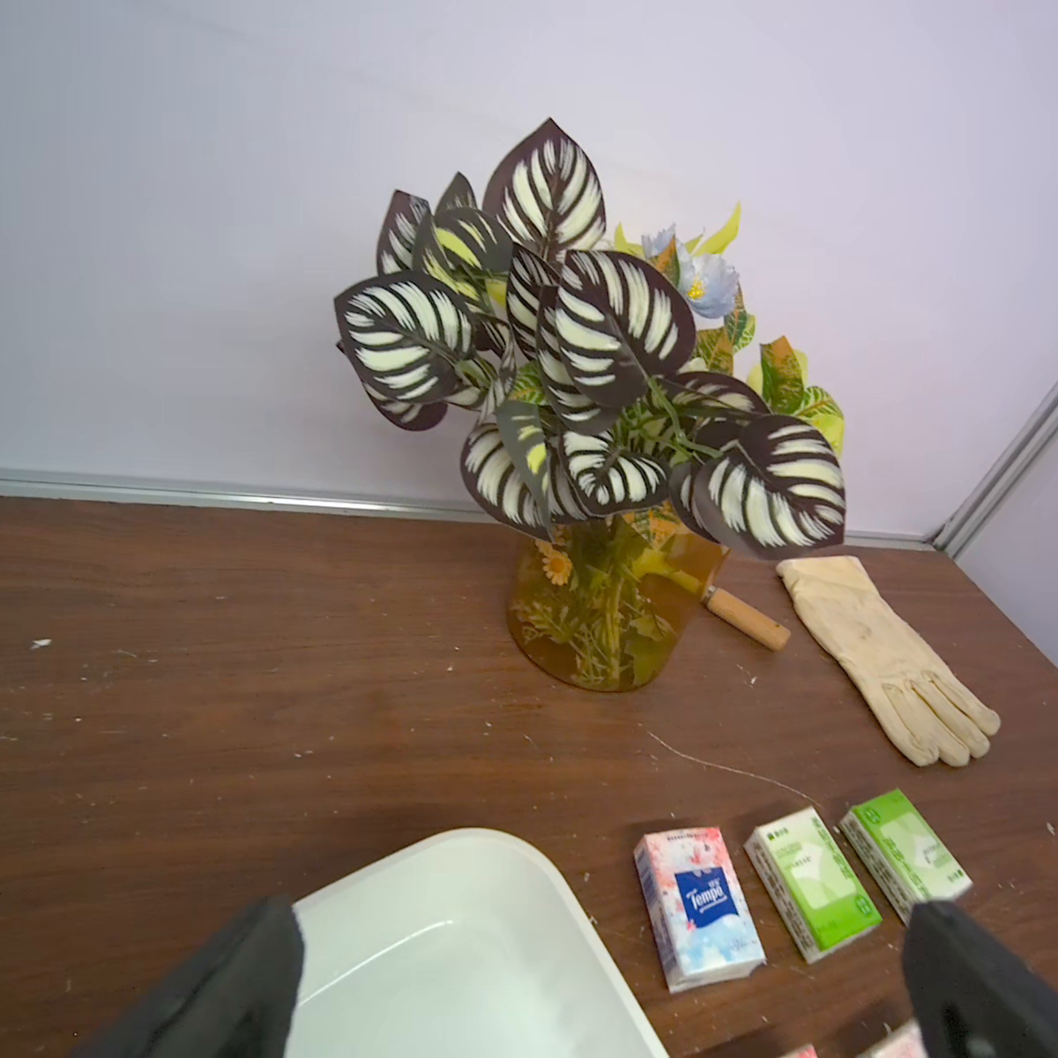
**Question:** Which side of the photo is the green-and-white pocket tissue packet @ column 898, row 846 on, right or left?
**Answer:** Right.

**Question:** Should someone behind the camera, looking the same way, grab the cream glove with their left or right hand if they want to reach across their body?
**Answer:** Left.

